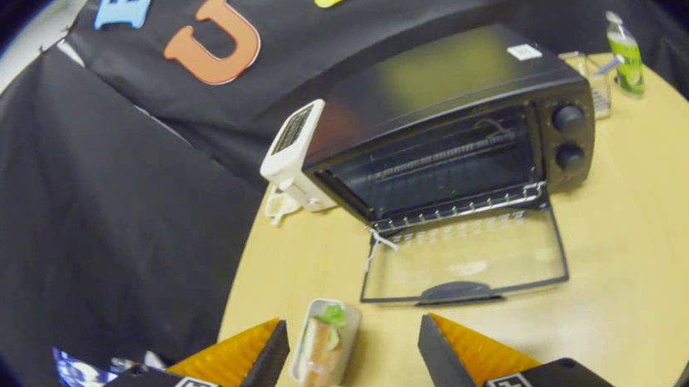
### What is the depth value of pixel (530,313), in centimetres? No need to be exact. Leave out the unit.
22

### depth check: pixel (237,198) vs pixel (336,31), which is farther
pixel (237,198)

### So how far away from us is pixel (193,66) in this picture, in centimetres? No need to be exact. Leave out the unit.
62

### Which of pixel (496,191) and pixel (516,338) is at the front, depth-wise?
pixel (516,338)

